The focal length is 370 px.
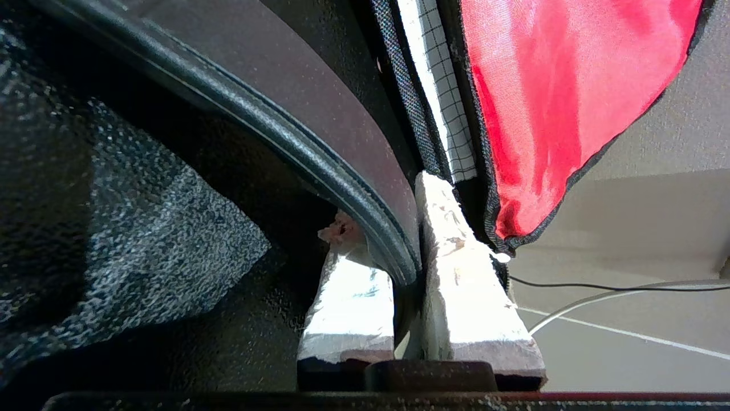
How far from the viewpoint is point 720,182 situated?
32.8 centimetres

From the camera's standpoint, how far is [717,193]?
33.8 centimetres

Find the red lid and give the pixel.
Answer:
(559,85)

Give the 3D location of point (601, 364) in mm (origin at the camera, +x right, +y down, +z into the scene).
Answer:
(378, 246, 571)

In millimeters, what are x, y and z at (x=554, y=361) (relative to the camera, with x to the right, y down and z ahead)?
(323, 257, 612)

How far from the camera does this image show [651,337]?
1.894 feet

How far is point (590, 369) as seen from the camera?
0.575m

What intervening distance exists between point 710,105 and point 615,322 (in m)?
0.438

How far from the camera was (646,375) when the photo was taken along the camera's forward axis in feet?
1.762

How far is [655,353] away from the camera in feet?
1.792

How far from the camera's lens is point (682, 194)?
36.1 centimetres

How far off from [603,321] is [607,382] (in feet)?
0.321

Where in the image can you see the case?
(319, 108)

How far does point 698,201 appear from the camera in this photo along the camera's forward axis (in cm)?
35.6
